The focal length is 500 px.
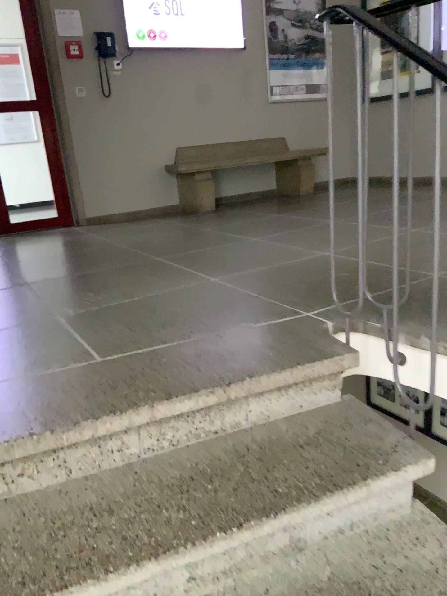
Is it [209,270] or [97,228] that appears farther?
[97,228]

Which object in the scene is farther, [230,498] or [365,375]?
[365,375]

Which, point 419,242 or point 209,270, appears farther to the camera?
point 209,270

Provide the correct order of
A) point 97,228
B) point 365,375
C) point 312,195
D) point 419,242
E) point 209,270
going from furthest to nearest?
point 312,195, point 97,228, point 209,270, point 365,375, point 419,242

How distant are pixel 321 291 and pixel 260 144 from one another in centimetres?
328

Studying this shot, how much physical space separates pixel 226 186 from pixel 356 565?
4193 mm

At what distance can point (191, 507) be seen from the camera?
1.12 metres

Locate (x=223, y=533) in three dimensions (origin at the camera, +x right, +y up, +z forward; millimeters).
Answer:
(2, -510, 1049)

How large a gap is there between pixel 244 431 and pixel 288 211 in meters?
3.04

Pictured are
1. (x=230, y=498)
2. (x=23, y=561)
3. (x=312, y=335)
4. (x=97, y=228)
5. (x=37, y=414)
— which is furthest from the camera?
(x=97, y=228)

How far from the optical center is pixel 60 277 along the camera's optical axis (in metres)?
2.66

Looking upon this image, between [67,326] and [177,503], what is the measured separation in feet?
3.13

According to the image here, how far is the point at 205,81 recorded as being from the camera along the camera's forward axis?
4902 mm

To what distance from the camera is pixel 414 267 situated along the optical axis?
143 centimetres

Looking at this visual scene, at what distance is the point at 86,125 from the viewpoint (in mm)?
4465

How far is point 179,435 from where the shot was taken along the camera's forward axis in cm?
132

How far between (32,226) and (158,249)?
1820 mm

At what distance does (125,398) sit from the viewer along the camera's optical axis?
128cm

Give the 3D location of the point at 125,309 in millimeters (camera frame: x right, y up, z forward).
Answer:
(-391, -73, 2008)

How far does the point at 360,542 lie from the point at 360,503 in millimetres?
95

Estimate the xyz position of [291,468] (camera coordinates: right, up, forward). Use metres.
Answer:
(0.17, -0.43, 1.22)

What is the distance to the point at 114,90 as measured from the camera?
4520mm

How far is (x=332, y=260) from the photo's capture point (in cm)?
238
